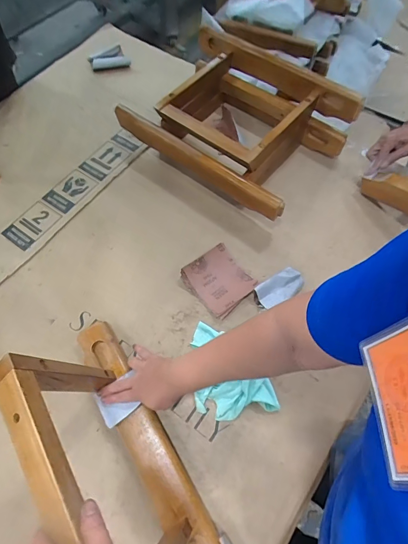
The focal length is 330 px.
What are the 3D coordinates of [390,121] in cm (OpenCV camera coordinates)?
(84.5, -68.3, 150.1)

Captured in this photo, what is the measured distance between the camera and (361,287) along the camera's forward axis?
28.2cm

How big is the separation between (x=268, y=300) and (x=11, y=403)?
0.49 m

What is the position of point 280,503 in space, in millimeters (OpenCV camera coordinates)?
(131, 398, 569)

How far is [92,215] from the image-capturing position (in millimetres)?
820

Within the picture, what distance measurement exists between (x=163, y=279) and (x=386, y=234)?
1.755 feet

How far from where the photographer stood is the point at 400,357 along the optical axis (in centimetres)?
22.9

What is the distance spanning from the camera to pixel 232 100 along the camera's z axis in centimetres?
93.9

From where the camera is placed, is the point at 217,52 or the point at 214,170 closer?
the point at 214,170

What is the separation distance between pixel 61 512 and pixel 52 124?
0.98m

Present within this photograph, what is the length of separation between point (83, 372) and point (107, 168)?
0.61m

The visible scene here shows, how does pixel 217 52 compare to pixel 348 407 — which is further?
pixel 217 52

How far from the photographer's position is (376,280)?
0.27 meters

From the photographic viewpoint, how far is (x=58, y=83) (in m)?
1.08

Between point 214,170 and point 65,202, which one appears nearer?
point 214,170

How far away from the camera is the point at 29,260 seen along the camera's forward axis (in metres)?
0.76

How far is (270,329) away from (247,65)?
0.80m

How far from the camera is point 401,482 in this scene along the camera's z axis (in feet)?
0.69

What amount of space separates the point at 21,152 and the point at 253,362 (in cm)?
85.4

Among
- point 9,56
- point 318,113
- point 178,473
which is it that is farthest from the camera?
point 9,56

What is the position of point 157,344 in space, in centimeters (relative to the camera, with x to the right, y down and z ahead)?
(-9.5, 14.8, 67.6)

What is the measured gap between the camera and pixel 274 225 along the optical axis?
2.576 ft

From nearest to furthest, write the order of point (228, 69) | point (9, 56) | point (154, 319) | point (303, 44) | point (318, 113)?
point (154, 319) → point (318, 113) → point (228, 69) → point (9, 56) → point (303, 44)
